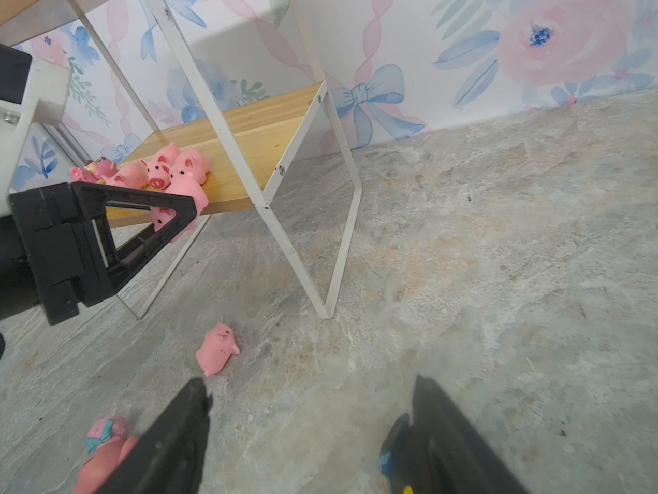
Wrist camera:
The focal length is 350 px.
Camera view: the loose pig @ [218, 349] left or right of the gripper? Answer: left
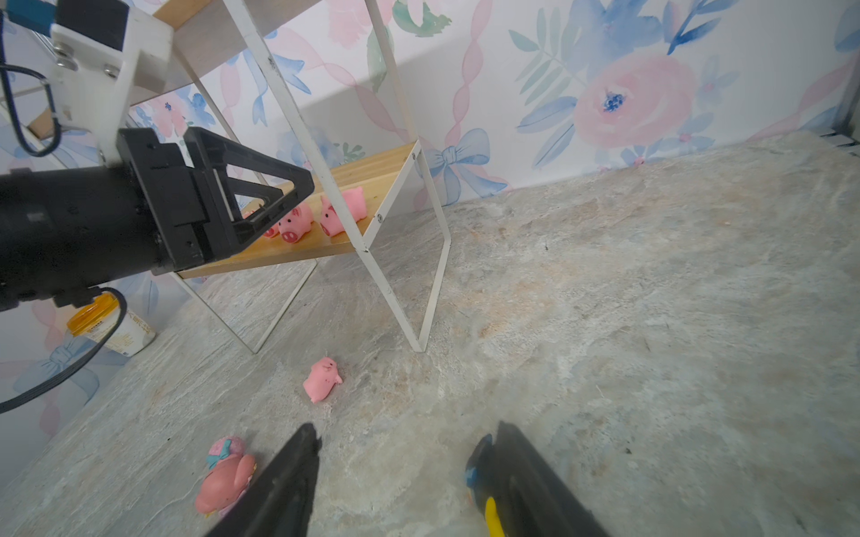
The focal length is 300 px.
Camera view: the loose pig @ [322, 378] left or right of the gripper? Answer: left
